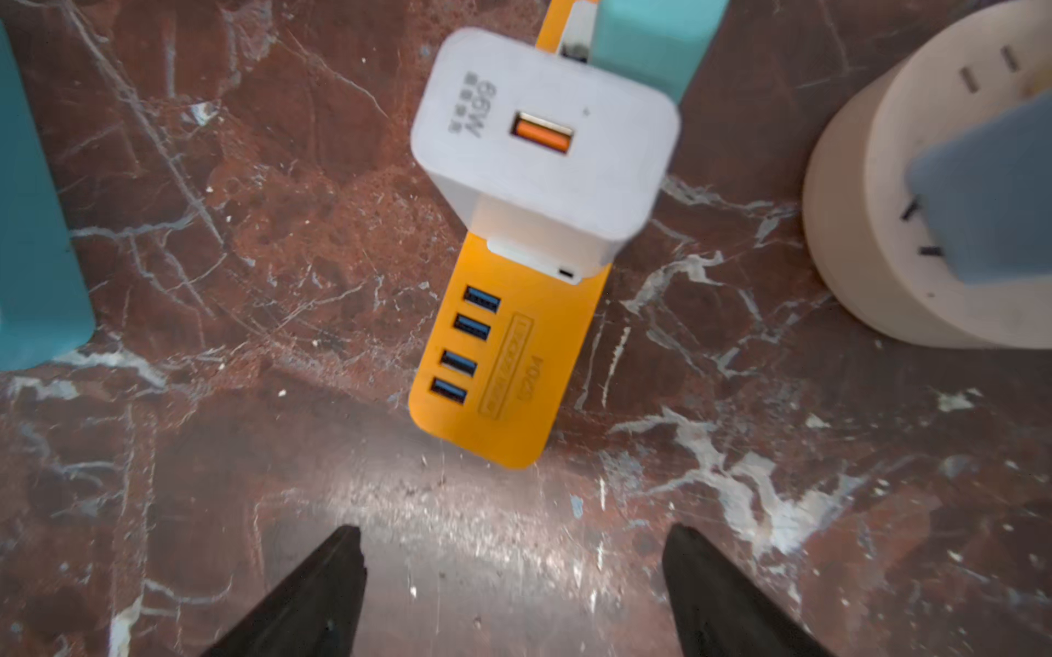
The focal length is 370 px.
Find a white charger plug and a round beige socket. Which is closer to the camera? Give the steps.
White charger plug: at (547, 136), depth ≈ 7.4 cm
Round beige socket: at (888, 228), depth ≈ 11.6 cm
Compare the depths: 7.4 < 11.6
Answer: white charger plug
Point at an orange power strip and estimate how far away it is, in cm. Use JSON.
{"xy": [500, 364], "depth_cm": 12.5}
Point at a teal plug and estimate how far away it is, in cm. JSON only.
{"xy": [655, 40], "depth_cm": 8.0}
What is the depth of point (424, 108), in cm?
7.6
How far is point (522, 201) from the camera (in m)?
0.075
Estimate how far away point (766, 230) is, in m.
0.146
